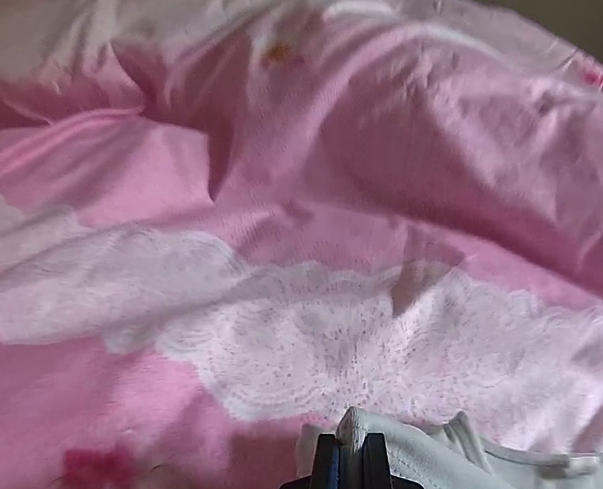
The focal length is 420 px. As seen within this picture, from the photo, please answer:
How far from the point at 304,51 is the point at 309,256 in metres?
0.189

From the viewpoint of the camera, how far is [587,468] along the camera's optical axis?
0.171 metres

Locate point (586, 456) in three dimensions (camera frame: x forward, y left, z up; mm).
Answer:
(181, -169, -117)

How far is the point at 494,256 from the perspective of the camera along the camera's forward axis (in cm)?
28.7

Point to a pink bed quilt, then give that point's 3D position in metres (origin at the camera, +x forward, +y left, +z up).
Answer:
[286,205], at (0.352, 0.012, 0.033)

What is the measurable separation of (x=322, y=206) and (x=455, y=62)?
0.581 feet

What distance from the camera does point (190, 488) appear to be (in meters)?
0.157

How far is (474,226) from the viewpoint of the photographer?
12.15 inches

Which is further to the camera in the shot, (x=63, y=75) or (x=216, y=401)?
(x=63, y=75)

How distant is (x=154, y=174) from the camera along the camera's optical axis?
0.346 meters

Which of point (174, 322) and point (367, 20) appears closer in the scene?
point (174, 322)

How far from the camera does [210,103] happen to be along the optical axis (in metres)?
0.384

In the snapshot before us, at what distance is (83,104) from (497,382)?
18.81 inches

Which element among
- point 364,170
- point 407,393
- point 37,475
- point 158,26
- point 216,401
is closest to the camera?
point 37,475

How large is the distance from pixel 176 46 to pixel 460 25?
0.303 meters

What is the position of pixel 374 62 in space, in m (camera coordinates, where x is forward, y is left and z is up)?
(0.334, -0.057, 0.160)

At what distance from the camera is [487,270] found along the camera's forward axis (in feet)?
0.880

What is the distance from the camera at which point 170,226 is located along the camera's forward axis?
303 millimetres
